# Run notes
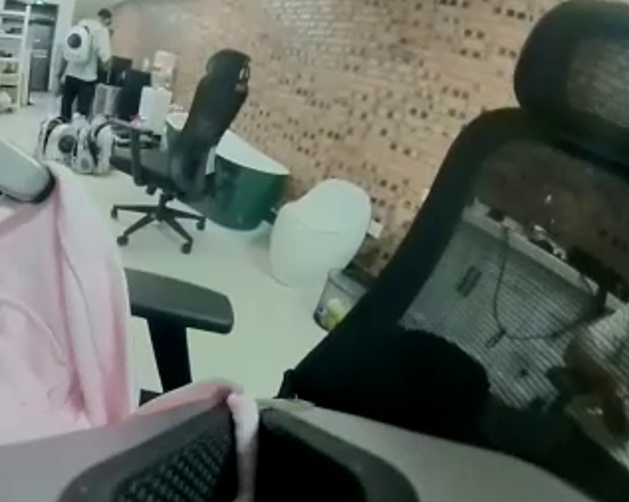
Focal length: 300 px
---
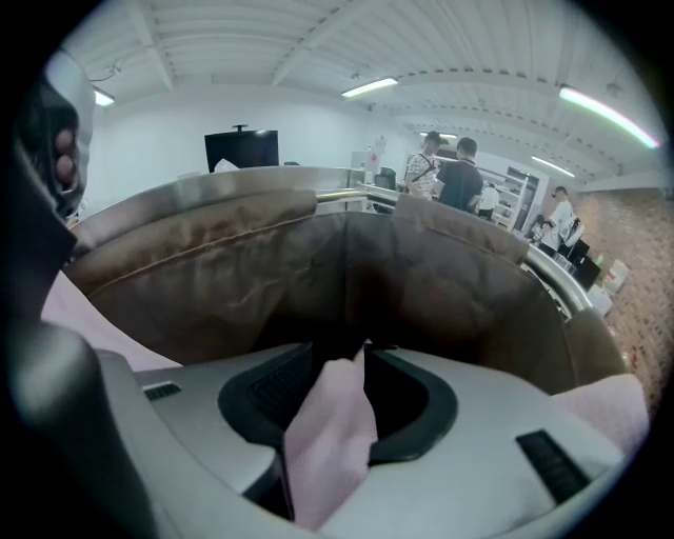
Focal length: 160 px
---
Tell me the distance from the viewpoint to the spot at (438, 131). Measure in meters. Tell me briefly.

That's 3.10 metres.

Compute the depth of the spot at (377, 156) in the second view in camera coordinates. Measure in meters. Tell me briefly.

Close to 3.46 metres.

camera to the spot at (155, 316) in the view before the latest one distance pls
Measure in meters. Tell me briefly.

Roughly 0.35 metres.

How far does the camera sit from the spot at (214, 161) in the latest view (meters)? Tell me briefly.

Estimated at 1.89 metres.

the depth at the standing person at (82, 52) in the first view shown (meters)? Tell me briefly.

The standing person at (82, 52) in the first view shown sits about 2.30 metres away.

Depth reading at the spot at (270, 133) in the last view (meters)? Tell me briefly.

Estimated at 2.11 metres.

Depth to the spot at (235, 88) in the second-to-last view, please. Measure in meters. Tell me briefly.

About 1.36 metres.

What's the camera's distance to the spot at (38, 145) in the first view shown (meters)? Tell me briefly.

The spot at (38, 145) in the first view shown sits about 1.86 metres away.

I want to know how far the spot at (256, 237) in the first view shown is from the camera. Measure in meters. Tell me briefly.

2.12 metres from the camera.

